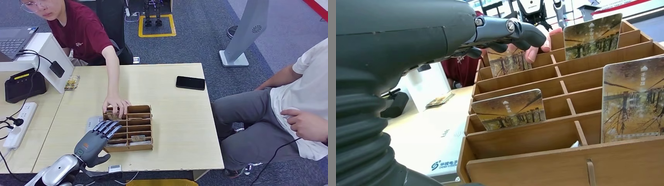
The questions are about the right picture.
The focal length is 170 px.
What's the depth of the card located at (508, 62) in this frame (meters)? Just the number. 0.183
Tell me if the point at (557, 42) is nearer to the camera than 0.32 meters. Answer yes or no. yes
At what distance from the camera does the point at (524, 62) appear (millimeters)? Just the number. 181
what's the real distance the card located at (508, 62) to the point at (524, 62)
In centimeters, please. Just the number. 1.8
